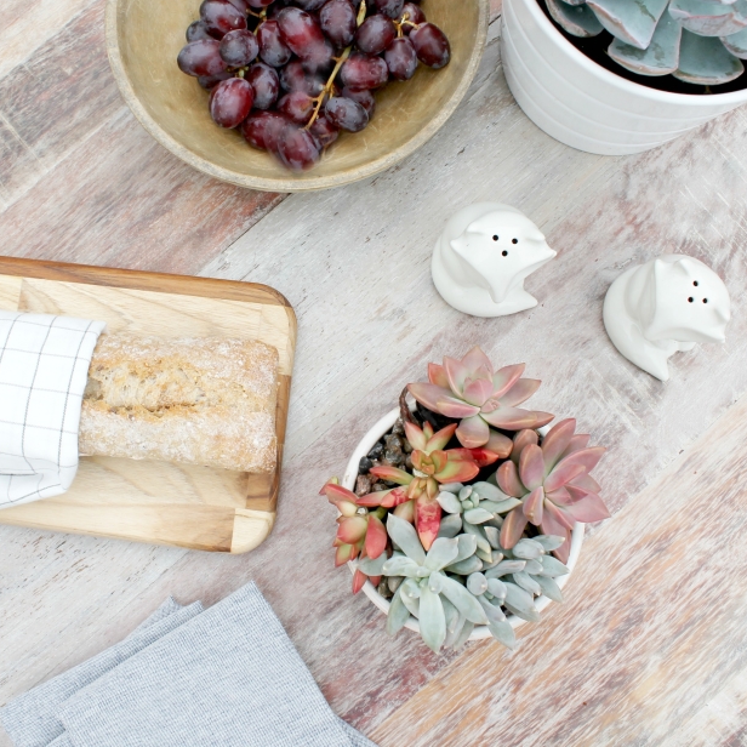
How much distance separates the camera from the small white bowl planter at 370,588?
It's about 56.6 cm away.
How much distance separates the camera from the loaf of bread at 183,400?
It's about 60.0 cm away.
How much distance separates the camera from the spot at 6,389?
It's about 59.3 cm away.
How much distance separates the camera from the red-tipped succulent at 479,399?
It's about 50.6 cm away.
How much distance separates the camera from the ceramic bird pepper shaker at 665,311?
It's about 56.8 cm away.
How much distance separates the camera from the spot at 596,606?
It's about 65.3 cm away.
